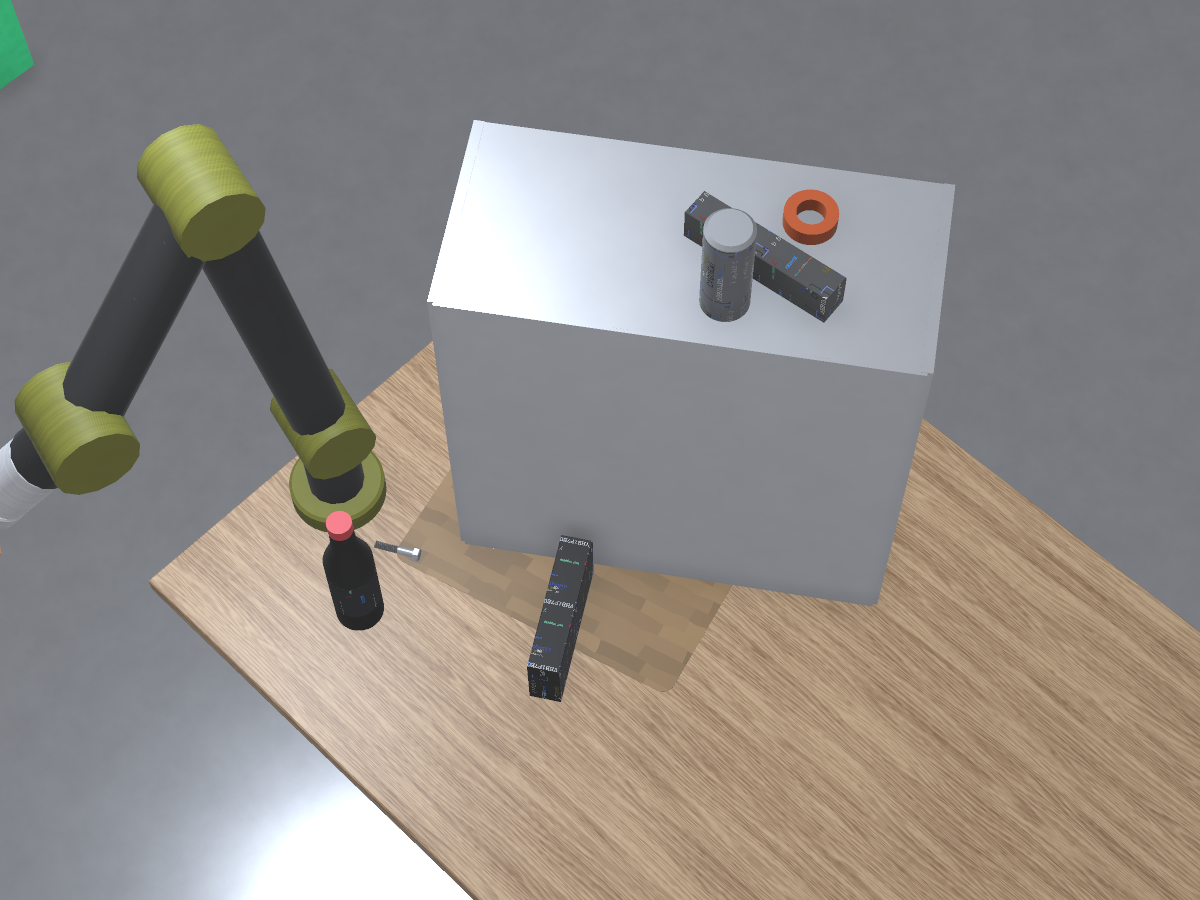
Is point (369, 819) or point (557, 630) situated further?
point (369, 819)

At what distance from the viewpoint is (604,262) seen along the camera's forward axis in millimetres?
2248

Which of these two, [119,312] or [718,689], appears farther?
[718,689]

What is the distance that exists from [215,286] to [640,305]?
17.49 inches

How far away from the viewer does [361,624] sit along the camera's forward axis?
2.626 meters

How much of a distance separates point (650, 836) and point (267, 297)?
779 millimetres

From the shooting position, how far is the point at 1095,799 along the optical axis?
2525 millimetres

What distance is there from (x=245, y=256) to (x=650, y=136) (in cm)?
201.7

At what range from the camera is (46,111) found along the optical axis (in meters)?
4.145

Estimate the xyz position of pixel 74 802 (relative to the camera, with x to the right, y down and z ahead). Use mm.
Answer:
(-848, 569, 3449)

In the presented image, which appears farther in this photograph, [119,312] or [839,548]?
[839,548]

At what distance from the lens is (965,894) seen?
247.0 cm

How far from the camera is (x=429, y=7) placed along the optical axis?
167.99 inches

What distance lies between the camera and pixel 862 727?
101.27 inches

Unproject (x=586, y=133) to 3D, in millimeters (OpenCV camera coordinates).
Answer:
(-26, -608, 4108)

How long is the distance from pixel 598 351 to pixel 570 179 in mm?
198

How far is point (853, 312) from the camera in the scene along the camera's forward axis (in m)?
2.214
